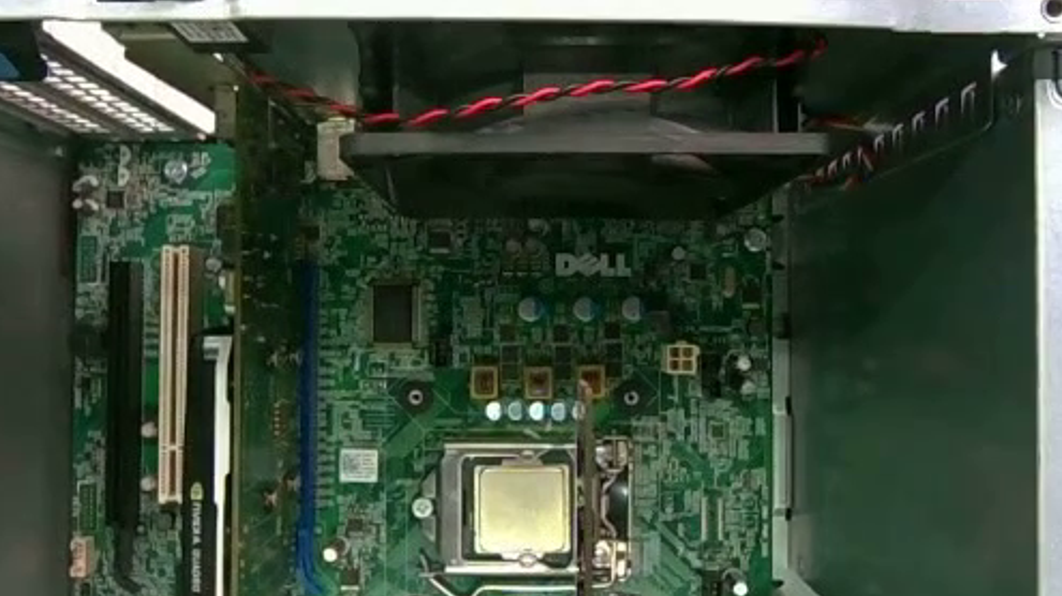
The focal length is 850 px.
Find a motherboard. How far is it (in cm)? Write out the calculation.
Position in the image: (337, 393)
Edge pixels: (74, 452), (771, 452)
Apparent size = 771 - 74 = 697 px
Real size ~ 24.3 cm
Distance = focal length * real size / apparent size = 850 * 24.3 / 697 = 29.6 cm
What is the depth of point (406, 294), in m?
0.297
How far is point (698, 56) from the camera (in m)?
0.155
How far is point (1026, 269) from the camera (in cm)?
16.1
